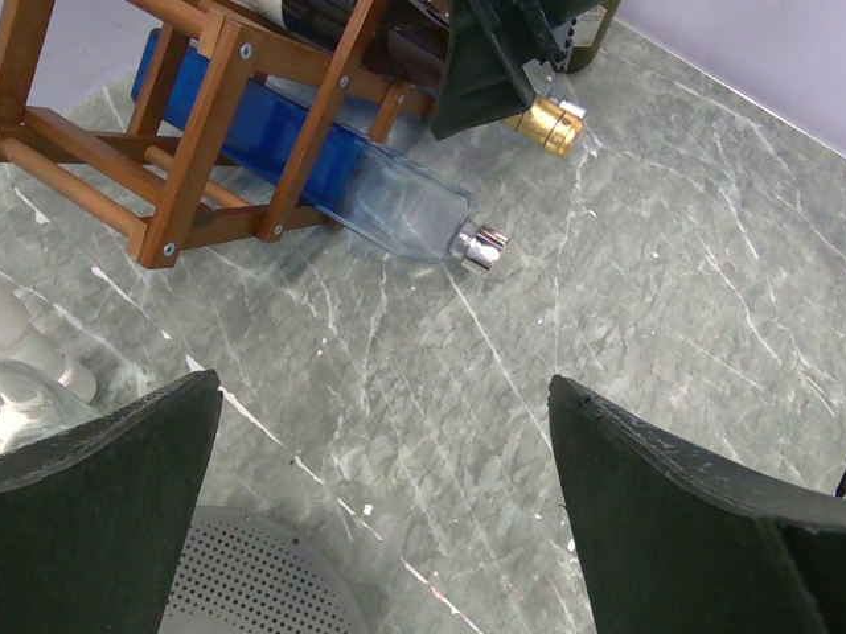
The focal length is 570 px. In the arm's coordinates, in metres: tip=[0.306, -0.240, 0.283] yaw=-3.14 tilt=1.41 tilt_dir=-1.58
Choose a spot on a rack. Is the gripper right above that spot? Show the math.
Rack: pixel (23, 135)
Going straight down, the gripper lands at: (364, 543)
Error right in the picture ≈ -0.201 m
Error up in the picture ≈ 0.181 m
Picture right, in the arm's axes = (cos(yaw), sin(yaw)) = (cos(-3.14), sin(-3.14)) = (-1.000, -0.002)
Picture up, in the arm's axes = (-sin(yaw), cos(yaw)) = (0.002, -1.000)
Move = error right × picture right + error up × picture up = -0.201 × (-1.000, -0.002) + 0.181 × (0.002, -1.000) = (0.201, -0.181) m
Goal = tip + move = (0.306, -0.240) + (0.201, -0.181) = (0.507, -0.421) m
Length of the move = √(0.201² + (-0.181)²) = 0.270 m
Lined up (within 0.02 m)? 0.270 ≥ 0.02, so no
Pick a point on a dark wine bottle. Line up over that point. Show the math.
Dark wine bottle: pixel (405, 53)
Going straight down, the gripper lands at: (364, 543)
Error right in the picture ≈ 0.010 m
Error up in the picture ≈ 0.294 m
Picture right, in the arm's axes = (cos(yaw), sin(yaw)) = (cos(-3.14), sin(-3.14)) = (-1.000, -0.002)
Picture up, in the arm's axes = (-sin(yaw), cos(yaw)) = (0.002, -1.000)
Move = error right × picture right + error up × picture up = 0.010 × (-1.000, -0.002) + 0.294 × (0.002, -1.000) = (-0.009, -0.294) m
Goal = tip + move = (0.306, -0.240) + (-0.009, -0.294) = (0.297, -0.534) m
Length of the move = √((-0.009)² + (-0.294)²) = 0.294 m
Already lined up (within 0.02 m)? 0.294 ≥ 0.02, so no
